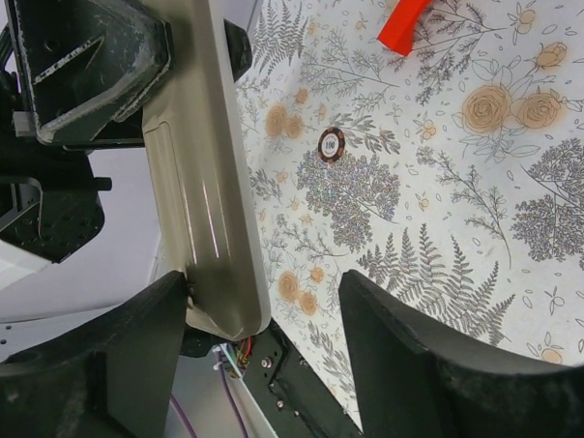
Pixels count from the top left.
- depth order the spot at (224,78) vs the spot at (562,234) - farther: the spot at (562,234)
- far object the spot at (226,98) vs the spot at (73,247): the spot at (73,247)
- estimated depth of the spot at (44,432): 5.5 cm
- the spot at (409,156) depth from viewpoint: 40.8 cm
- depth to the spot at (371,332): 10.6 cm
